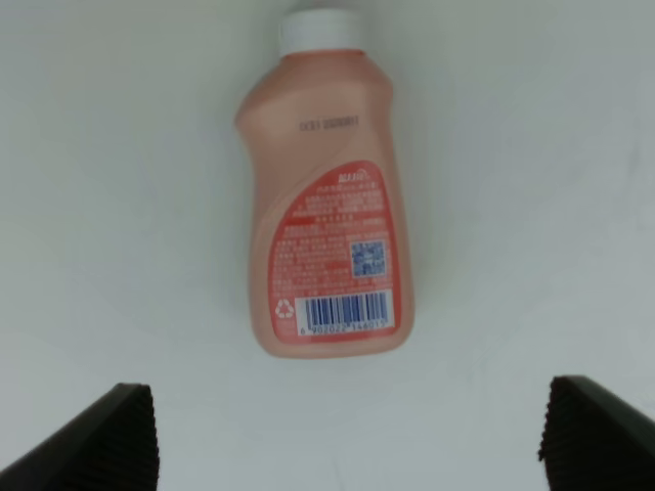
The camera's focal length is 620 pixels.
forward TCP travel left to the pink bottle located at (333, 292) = 69mm
